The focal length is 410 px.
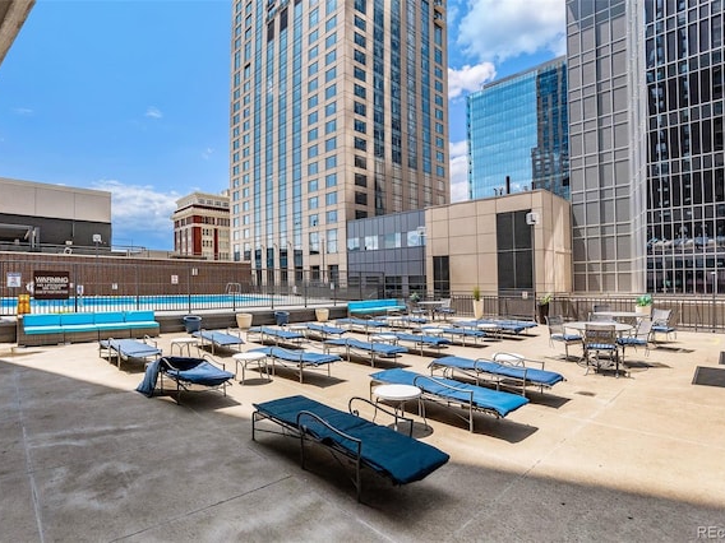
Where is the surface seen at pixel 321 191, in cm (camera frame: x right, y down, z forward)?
(-561, -1088, 5614)

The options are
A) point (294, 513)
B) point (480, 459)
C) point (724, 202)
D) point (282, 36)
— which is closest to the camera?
point (294, 513)

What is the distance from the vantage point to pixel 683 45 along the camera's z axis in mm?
32301

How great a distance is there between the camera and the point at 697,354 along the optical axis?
11844mm

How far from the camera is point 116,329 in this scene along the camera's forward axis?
1542cm

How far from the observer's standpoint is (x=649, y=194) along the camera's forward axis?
3252 centimetres

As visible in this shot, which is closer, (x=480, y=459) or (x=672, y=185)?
(x=480, y=459)

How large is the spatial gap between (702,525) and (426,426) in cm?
354

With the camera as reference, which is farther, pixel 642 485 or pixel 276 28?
pixel 276 28

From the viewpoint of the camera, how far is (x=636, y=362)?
438 inches

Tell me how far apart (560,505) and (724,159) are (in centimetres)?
3835

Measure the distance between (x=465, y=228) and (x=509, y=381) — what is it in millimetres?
21723

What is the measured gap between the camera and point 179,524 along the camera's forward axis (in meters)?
3.88

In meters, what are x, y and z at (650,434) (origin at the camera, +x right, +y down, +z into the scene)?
(4.27, 2.41, 5.99)

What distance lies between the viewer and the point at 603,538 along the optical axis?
357 centimetres

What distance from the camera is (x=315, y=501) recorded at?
4270 millimetres

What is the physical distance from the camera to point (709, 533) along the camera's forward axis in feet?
11.9

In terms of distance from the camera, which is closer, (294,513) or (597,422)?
(294,513)

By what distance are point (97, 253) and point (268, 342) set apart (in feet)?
97.8

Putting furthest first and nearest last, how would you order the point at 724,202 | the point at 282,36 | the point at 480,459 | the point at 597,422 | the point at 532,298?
the point at 282,36 → the point at 724,202 → the point at 532,298 → the point at 597,422 → the point at 480,459

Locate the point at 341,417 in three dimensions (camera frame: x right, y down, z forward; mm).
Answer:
(-278, 1958, 5512)

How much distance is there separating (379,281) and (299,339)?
29.2m

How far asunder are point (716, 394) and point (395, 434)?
7198mm
